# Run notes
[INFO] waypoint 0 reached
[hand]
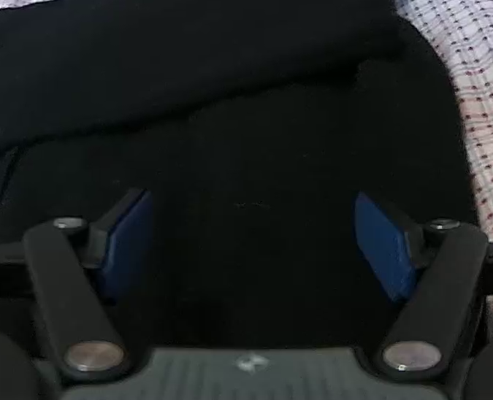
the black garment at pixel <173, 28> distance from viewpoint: 0.271 m
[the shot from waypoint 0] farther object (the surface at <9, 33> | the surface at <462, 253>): the surface at <9, 33>
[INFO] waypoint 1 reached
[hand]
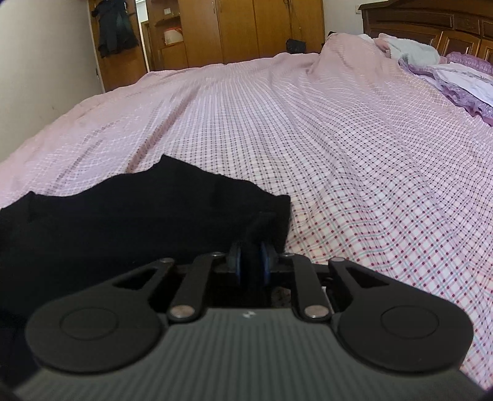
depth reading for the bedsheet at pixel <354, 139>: 0.243 m
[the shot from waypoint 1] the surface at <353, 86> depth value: 0.441 m
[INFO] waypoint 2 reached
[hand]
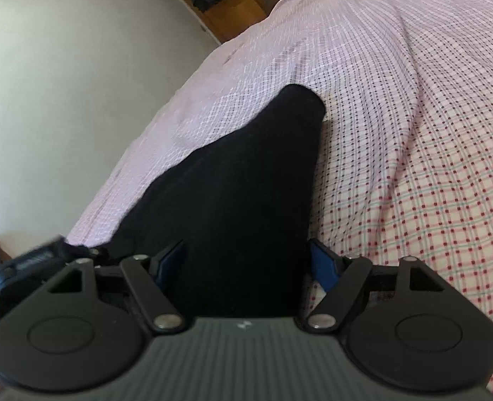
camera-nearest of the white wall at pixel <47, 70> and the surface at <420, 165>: the surface at <420, 165>
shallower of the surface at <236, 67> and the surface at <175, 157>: the surface at <175, 157>
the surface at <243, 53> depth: 0.698 m
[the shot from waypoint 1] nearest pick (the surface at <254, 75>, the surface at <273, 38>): the surface at <254, 75>
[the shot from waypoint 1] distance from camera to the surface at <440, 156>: 0.198 m
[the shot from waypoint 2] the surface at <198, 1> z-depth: 2.162 m
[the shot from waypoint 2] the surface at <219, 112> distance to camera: 0.441 m
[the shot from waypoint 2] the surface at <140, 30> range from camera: 1.978 m
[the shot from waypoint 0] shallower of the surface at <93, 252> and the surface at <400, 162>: the surface at <93, 252>
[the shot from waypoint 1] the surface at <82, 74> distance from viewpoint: 1.958 m
